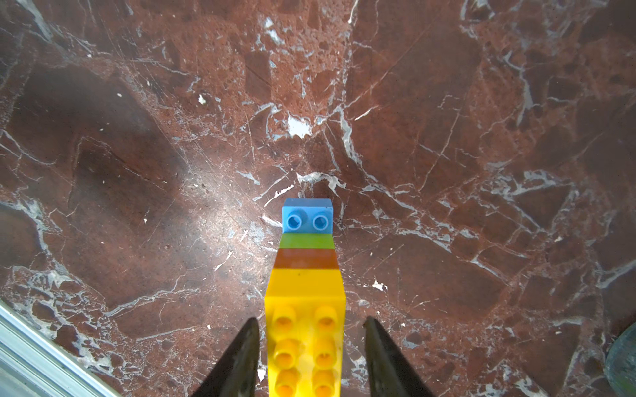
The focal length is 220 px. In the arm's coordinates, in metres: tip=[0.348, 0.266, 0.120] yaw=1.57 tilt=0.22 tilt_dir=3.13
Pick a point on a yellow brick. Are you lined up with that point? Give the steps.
Yellow brick: at (305, 299)
Going straight down, the gripper lands at: (312, 327)
Error right in the picture ≈ -0.002 m
Error up in the picture ≈ 0.016 m
Picture right, in the arm's axes = (cos(yaw), sin(yaw)) = (cos(1.57), sin(1.57)) = (0.001, 1.000)
Picture up, in the arm's axes = (-sin(yaw), cos(yaw)) = (-1.000, 0.001)
Move = error right · picture right + error up · picture up = -0.002 · (0.001, 1.000) + 0.016 · (-1.000, 0.001) = (-0.016, -0.002) m
Goal = tip + move = (0.348, 0.266) + (-0.016, -0.002) = (0.332, 0.264) m
Length of the move = √((-0.016)² + (-0.002)²) = 0.016 m
Lined up (within 0.02 m)? 0.016 < 0.02, so yes
